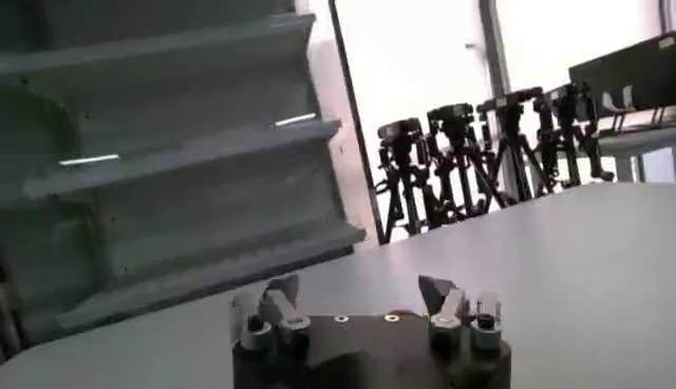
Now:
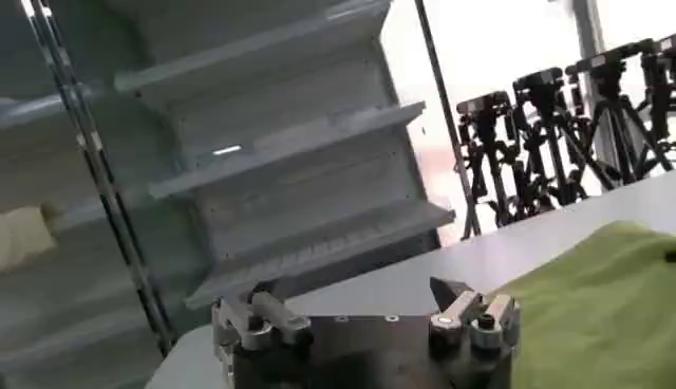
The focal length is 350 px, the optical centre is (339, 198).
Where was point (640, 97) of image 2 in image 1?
[535, 139]
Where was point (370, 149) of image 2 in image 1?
[291, 165]
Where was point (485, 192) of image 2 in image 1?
[401, 216]
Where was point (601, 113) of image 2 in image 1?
[504, 149]
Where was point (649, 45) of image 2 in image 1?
[539, 93]
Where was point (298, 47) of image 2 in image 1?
[219, 53]
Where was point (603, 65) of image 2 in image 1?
[505, 105]
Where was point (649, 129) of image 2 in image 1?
[542, 167]
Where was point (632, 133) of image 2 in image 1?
[528, 169]
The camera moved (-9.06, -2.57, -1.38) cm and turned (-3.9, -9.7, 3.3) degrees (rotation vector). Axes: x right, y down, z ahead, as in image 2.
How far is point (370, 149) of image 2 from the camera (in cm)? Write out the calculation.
Same point in image 1: (291, 165)
Lens distortion: small
Corrected for the turn = (291, 165) rotated by (3.9, 9.7, -3.3) degrees = (348, 142)
Parallax in x = 348 − 370 = -22 px
Pixels from centre = 348 − 339 = 9 px
Depth = (focal length × move right − pixels from centre × move ahead) / parallax = (350 × (-9.06) − 9 × (-1.38)) / (-22) = (-3171 − (-12.42)) / (-22) = -3158.58 / (-22) = 143.6 cm
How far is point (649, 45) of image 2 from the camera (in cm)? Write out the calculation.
Same point in image 1: (539, 93)
Lens distortion: small
Corrected for the turn = (539, 93) rotated by (3.9, 9.7, -3.3) degrees = (625, 36)
Parallax in x = 625 − 649 = -24 px
Pixels from centre = 625 − 339 = 286 px
Depth = (focal length × move right − pixels from centre × move ahead) / parallax = (350 × (-9.06) − 286 × (-1.38)) / (-24) = (-3171 − (-394.68)) / (-24) = -2776.32 / (-24) = 115.7 cm
